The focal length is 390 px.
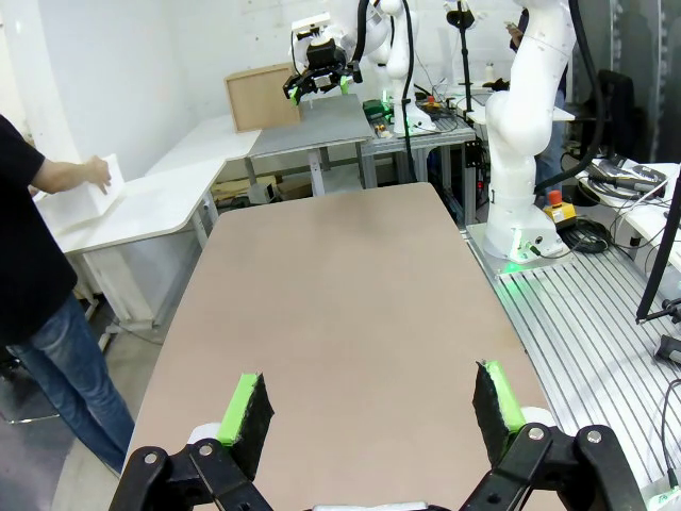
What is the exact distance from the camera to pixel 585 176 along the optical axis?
1.03 metres

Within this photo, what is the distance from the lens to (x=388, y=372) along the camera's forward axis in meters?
0.54

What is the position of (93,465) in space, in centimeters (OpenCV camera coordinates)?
(-115.2, 92.4, 133.6)

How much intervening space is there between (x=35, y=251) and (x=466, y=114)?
2078 mm

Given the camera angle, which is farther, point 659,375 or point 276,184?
point 276,184

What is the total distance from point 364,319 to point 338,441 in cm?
22.7

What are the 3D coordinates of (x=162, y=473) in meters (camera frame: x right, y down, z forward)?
(-0.047, 0.054, 0.082)

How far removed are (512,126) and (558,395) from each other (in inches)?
20.93

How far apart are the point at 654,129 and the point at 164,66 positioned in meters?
3.97

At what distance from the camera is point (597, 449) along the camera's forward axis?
76mm

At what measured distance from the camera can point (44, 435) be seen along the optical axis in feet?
4.80

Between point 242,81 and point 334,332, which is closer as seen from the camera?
point 334,332

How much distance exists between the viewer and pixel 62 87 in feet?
4.37

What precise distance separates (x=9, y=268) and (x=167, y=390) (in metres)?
0.55

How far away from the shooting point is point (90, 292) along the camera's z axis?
2205 mm

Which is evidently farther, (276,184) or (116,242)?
(276,184)

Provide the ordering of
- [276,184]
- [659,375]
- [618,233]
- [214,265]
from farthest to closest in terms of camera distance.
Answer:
[276,184] > [618,233] > [214,265] > [659,375]

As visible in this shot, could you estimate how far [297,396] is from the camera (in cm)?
52.6

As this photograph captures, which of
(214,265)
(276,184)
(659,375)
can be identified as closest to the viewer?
(659,375)

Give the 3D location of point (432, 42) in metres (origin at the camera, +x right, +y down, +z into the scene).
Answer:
(0.688, -1.724, 2.597)

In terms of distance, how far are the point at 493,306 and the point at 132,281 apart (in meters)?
1.94

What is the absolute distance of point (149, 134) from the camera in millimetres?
2268

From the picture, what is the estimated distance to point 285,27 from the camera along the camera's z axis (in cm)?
298.3
